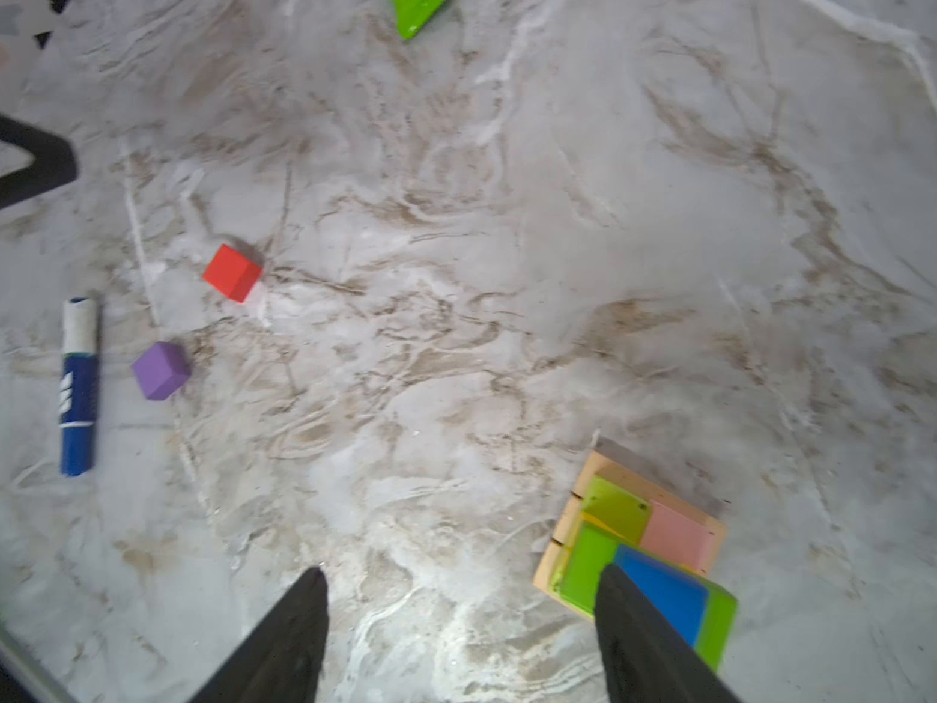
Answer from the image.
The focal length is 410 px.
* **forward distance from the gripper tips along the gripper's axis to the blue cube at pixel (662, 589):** 31 millimeters
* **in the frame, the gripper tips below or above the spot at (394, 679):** above
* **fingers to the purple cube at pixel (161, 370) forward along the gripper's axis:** 200 millimeters
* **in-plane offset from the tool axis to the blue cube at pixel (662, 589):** 73 millimeters right and 47 millimeters down
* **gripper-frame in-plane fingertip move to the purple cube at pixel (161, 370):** 217 millimeters left and 54 millimeters down
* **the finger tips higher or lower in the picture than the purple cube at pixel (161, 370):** lower
